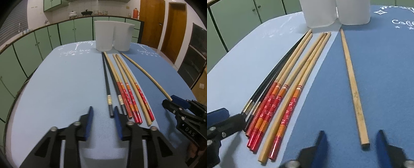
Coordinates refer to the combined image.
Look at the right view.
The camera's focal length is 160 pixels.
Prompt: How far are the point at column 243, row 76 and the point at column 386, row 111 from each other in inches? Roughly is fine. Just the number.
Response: 9

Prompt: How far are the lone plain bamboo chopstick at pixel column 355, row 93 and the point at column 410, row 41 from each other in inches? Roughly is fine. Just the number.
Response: 6

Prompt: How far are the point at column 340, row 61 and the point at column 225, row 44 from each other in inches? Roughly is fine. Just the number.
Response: 59

